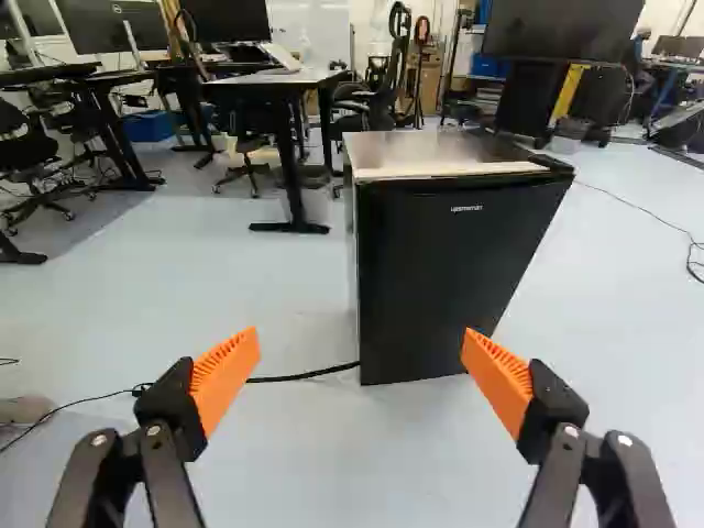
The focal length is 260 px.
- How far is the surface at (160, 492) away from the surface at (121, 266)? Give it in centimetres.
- Roughly 205.4 centimetres
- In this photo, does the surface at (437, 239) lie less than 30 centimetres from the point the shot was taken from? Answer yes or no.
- No
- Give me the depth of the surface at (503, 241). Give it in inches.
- Roughly 24.9 inches
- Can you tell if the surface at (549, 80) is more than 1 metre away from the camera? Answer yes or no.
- Yes
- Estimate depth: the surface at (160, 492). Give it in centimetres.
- Roughly 8.1 centimetres
